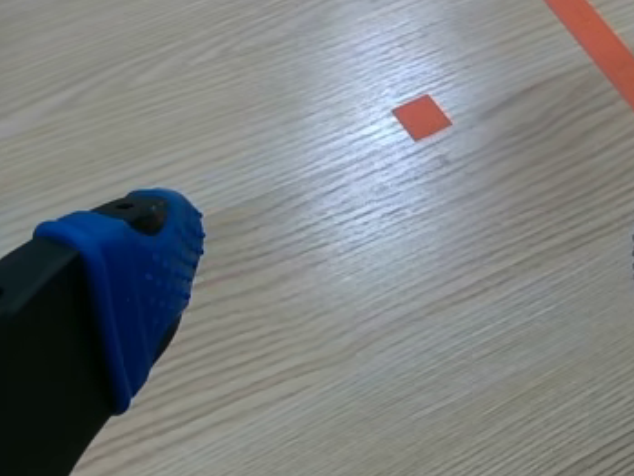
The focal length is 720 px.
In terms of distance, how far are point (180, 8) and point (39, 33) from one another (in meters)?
0.07

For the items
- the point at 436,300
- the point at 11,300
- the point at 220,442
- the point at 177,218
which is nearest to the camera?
the point at 11,300

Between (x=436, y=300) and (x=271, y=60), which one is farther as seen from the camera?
(x=271, y=60)

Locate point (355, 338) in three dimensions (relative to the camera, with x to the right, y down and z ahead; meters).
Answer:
(0.015, 0.038, 0.275)

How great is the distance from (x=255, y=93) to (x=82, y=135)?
77 millimetres

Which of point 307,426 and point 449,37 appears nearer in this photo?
point 307,426

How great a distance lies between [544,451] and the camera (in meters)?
0.26

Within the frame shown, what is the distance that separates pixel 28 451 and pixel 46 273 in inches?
0.85

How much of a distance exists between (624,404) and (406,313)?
0.09 metres

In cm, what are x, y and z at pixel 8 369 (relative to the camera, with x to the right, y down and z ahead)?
(-3.5, 1.5, 8.5)

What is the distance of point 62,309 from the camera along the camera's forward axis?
0.09 m

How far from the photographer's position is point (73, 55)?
0.33 meters

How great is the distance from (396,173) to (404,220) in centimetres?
2.3

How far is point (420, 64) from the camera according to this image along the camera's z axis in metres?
0.33

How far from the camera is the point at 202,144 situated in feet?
1.02

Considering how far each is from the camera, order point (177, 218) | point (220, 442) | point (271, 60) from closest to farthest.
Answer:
point (177, 218) < point (220, 442) < point (271, 60)

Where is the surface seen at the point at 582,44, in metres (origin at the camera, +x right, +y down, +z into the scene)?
(0.129, -0.094, 0.335)

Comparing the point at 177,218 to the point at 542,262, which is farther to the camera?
the point at 542,262

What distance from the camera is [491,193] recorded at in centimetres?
30.1

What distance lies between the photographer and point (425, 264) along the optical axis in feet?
0.94

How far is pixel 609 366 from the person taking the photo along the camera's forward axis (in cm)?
26.9

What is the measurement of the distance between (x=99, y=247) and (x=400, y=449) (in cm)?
18.6

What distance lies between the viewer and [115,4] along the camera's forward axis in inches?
13.64
